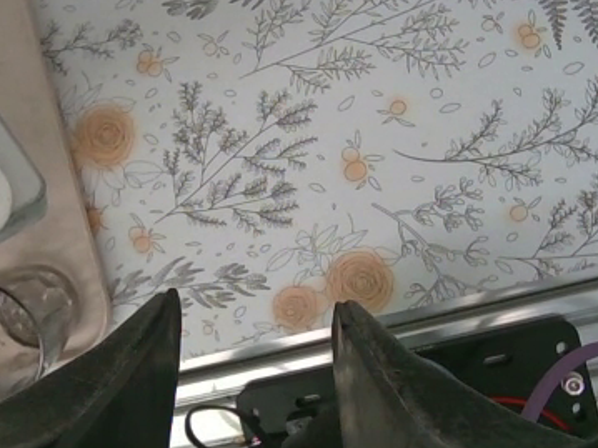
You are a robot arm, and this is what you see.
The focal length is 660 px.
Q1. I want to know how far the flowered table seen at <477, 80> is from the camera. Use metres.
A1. 0.369

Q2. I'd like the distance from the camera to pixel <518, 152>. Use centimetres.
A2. 36.9

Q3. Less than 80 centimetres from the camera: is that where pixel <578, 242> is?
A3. yep

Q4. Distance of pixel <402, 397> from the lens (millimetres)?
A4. 88

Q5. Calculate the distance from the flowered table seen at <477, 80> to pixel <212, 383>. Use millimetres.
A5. 239

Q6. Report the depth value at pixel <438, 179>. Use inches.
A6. 14.8

